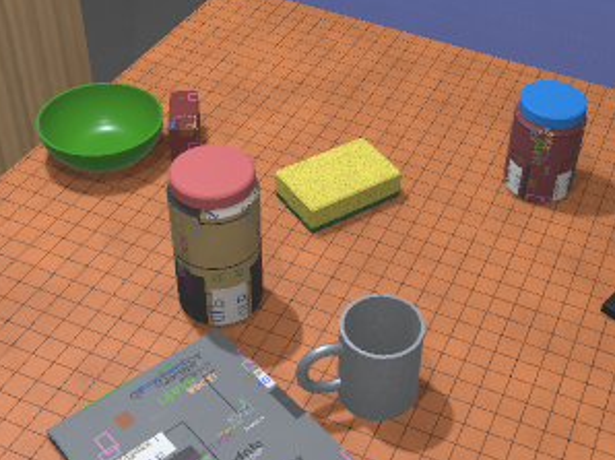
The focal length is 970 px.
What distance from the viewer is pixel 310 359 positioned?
75.9 cm

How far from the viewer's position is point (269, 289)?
900 mm

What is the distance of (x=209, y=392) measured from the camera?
802mm

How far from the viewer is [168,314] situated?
2.882ft

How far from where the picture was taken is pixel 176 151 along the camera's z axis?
3.342 feet

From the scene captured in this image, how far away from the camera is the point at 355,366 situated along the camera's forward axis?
757mm

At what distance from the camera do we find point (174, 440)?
0.770m

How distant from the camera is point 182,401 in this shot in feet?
2.613

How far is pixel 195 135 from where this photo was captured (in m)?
1.006
